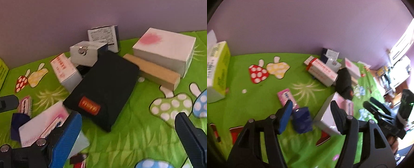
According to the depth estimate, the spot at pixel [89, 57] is 217 millimetres from the camera.
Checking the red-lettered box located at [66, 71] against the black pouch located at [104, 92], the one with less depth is the black pouch.
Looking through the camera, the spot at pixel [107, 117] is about 161 millimetres away.
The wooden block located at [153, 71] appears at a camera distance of 192 millimetres.
